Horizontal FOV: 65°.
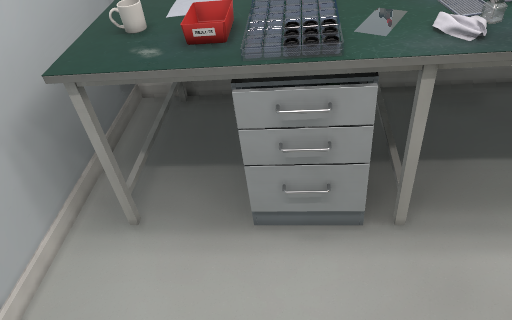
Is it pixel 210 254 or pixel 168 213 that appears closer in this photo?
pixel 210 254

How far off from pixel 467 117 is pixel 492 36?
104.1 cm

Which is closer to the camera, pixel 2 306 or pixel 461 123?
pixel 2 306

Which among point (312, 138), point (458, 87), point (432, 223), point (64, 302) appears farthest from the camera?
point (458, 87)

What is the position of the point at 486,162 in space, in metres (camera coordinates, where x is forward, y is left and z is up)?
(1.804, -1.030, -0.011)

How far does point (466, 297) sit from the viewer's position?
134.0 centimetres

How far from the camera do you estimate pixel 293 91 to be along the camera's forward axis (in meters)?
1.211

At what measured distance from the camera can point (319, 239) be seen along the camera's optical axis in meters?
1.580

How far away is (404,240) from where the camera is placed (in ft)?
5.037

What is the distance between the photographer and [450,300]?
133.8 centimetres

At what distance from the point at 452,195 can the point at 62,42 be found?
178.6 cm

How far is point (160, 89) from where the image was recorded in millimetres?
2496

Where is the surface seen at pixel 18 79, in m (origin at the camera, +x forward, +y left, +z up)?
(1.484, 0.873, 0.296)

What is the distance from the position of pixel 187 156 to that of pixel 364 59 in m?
1.180

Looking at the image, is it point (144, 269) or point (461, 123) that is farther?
point (461, 123)

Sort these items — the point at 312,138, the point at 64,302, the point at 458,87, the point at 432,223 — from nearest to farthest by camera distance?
the point at 312,138 → the point at 64,302 → the point at 432,223 → the point at 458,87

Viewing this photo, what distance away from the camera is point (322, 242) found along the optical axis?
1568mm

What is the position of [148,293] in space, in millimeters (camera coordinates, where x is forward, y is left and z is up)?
(1477, 393, -488)

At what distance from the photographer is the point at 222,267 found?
5.015ft

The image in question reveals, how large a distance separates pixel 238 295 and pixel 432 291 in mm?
664

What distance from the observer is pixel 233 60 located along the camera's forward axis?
1171mm

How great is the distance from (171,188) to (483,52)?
135.9cm

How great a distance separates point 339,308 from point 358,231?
342 millimetres
